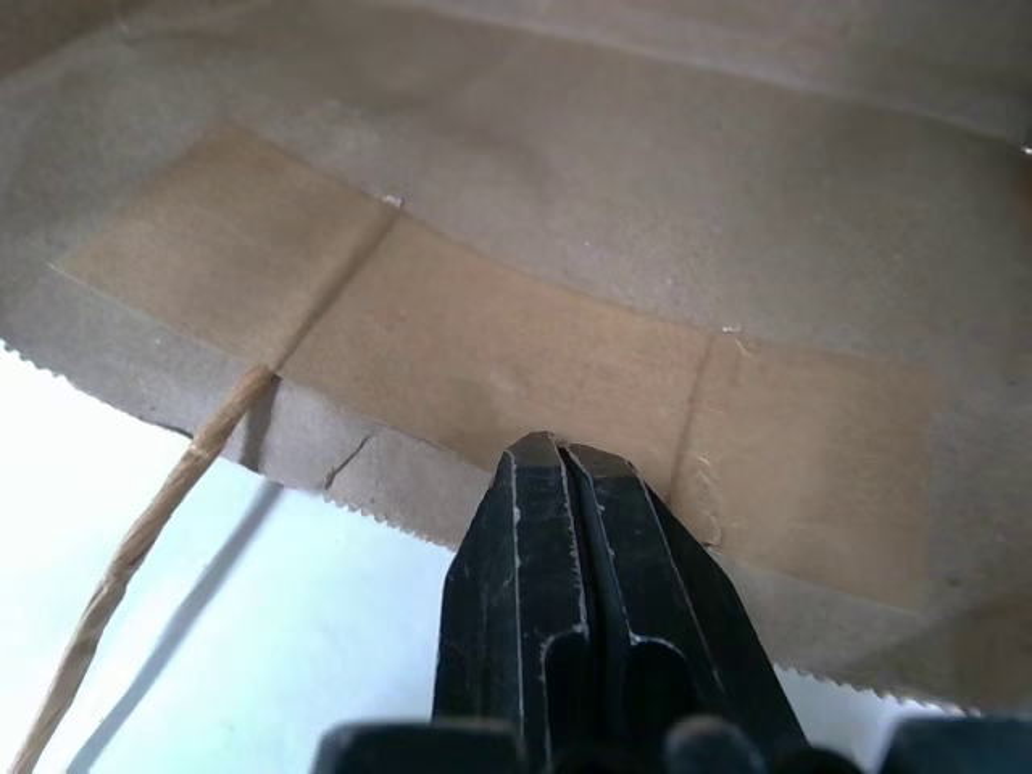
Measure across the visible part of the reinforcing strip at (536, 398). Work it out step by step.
Physical size ≈ 15.4 cm
Edge pixels: (86, 241), (924, 535)
Size in the image = √((924 - 86)² + (535 - 241)²) = 888 px
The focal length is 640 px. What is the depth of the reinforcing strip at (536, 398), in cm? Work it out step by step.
Distance = focal length · physical size / size in the image = 640 · 15.4 / 888 = 11.1 cm
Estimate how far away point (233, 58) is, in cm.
14.9
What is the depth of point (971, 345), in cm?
11.5
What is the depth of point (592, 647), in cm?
6.0
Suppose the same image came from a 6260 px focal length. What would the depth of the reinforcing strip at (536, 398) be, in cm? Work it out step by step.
Distance = focal length · physical size / size in the image = 6260 · 15.4 / 888 = 108.6 cm
